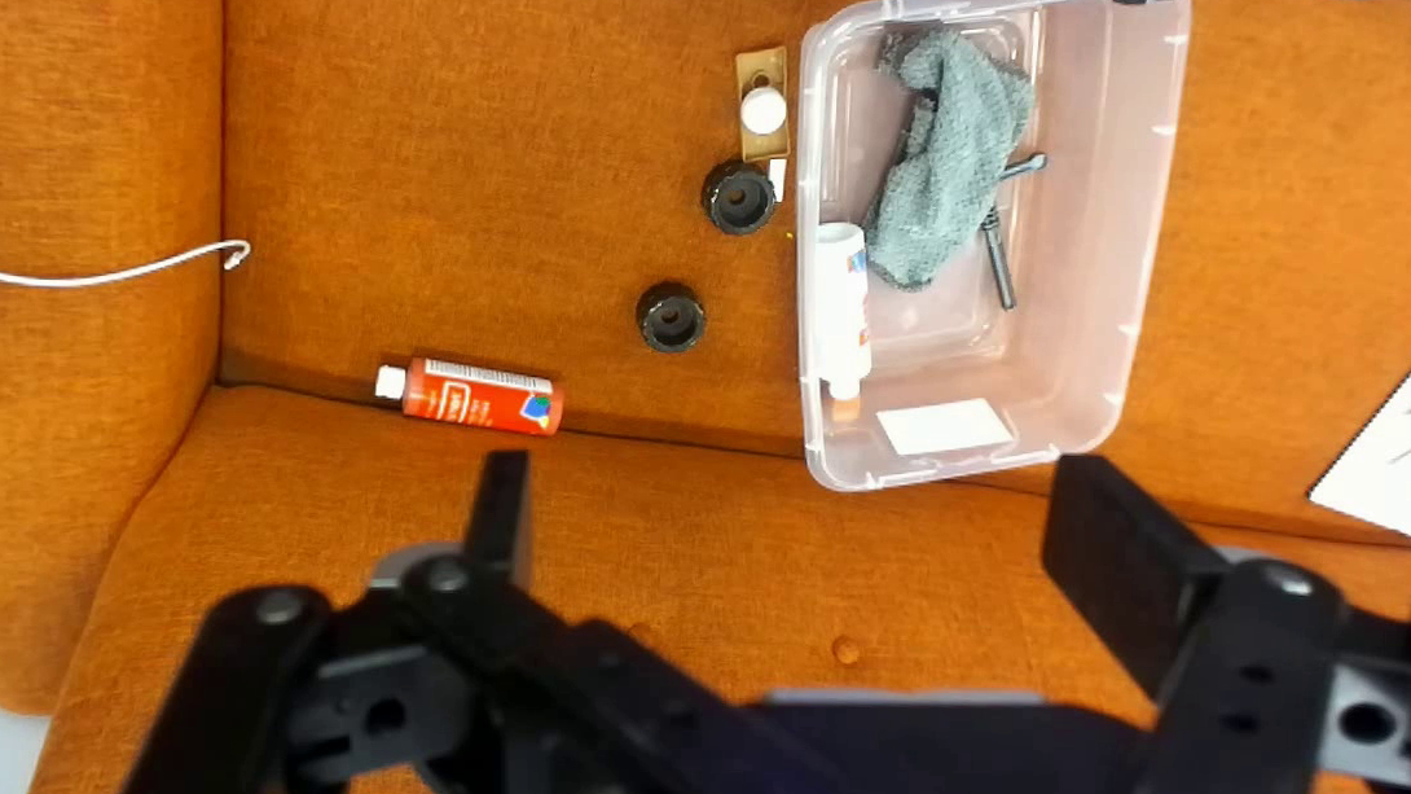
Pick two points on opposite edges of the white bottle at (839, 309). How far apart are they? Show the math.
True span ~ 15.0 cm
Endpoints: (837, 223), (843, 399)
Span in pixels = sqrt((843 - 837)**2 + (399 - 223)**2) = 176 px
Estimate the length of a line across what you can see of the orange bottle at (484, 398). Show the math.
True span ~ 17.5 cm
Endpoints: (376, 379), (562, 412)
Span in pixels = sqrt((562 - 376)**2 + (412 - 379)**2) = 189 px
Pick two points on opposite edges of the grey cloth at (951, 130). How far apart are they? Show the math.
True span ~ 19.6 cm
Endpoints: (941, 267), (959, 35)
Span in pixels = sqrt((959 - 941)**2 + (267 - 35)**2) = 233 px
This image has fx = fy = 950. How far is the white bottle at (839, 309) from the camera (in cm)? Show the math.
Depth = focal length * true span / span in pixels = 950 * 15.0 / 176 = 81.0 cm
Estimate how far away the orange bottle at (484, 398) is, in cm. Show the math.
Depth = focal length * true span / span in pixels = 950 * 17.5 / 189 = 88.0 cm
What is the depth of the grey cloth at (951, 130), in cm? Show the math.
Depth = focal length * true span / span in pixels = 950 * 19.6 / 233 = 79.9 cm
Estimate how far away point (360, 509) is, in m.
0.769
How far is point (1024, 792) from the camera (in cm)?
8.5
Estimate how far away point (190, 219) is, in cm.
72.7
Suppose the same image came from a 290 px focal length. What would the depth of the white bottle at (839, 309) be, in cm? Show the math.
Depth = focal length * true span / span in pixels = 290 * 15.0 / 176 = 24.7 cm
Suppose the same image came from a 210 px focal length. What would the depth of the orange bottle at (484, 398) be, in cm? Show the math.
Depth = focal length * true span / span in pixels = 210 * 17.5 / 189 = 19.4 cm
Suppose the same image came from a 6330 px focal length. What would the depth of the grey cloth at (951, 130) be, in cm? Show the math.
Depth = focal length * true span / span in pixels = 6330 * 19.6 / 233 = 532.5 cm
